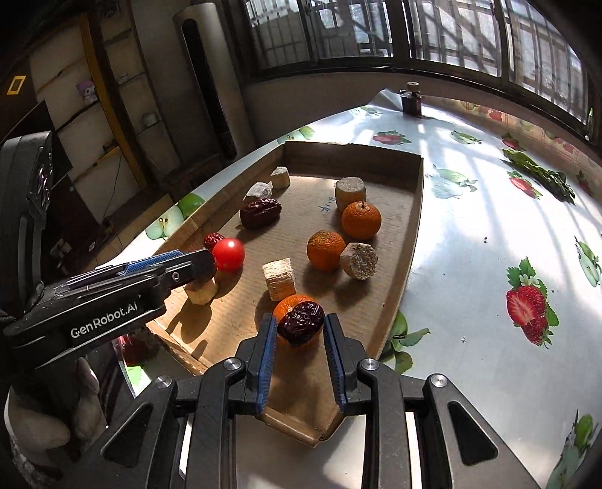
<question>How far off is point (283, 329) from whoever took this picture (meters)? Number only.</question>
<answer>0.118</answer>
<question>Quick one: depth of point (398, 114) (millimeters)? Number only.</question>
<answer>479</answer>
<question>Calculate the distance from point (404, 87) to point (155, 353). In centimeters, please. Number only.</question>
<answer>141.0</answer>
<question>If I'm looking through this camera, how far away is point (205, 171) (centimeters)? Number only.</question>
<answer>133.1</answer>
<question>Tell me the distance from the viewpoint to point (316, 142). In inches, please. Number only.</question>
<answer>11.3</answer>
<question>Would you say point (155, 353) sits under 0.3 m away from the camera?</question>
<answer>Yep</answer>
